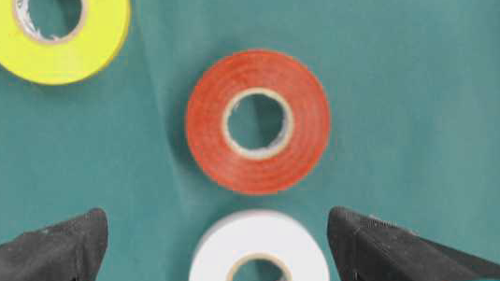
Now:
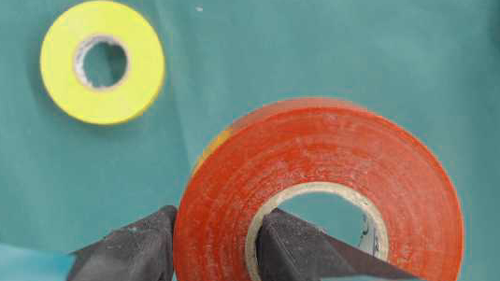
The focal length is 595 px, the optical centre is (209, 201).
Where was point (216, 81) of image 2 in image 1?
[193, 26]
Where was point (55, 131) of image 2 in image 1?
[0, 90]
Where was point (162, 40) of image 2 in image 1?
out of view
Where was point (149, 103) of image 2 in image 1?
[111, 56]
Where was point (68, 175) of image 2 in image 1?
[19, 143]
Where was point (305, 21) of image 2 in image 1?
out of view
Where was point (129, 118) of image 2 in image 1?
[87, 76]
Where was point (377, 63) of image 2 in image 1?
[390, 1]
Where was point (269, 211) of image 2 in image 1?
moved
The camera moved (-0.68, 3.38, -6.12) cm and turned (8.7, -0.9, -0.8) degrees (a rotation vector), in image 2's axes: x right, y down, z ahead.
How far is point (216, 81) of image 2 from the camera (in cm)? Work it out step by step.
In image 1: (193, 26)
Lens distortion: small
Corrected for the turn = (193, 26) rotated by (-8.7, 0.9, 0.8) degrees = (204, 121)
Parallax in y = 121 - 81 = 40 px
Pixels from centre = 121 - 201 = -80 px
Depth = (focal length * move down - pixels from centre * move ahead) / parallax = (595 * 3.38 - (-80) * (-6.12)) / 40 = (2011.1 - 489.6) / 40 = 1521.5 / 40 = 38.0 cm
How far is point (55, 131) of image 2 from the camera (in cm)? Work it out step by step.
In image 1: (0, 90)
Lens distortion: small
Corrected for the turn = (0, 90) rotated by (-8.7, 0.9, 0.8) degrees = (15, 179)
Parallax in y = 179 - 131 = 48 px
Pixels from centre = 179 - 201 = -22 px
Depth = (focal length * move down - pixels from centre * move ahead) / parallax = (595 * 3.38 - (-22) * (-6.12)) / 48 = (2011.1 - 134.64) / 48 = 1876.46 / 48 = 39.1 cm
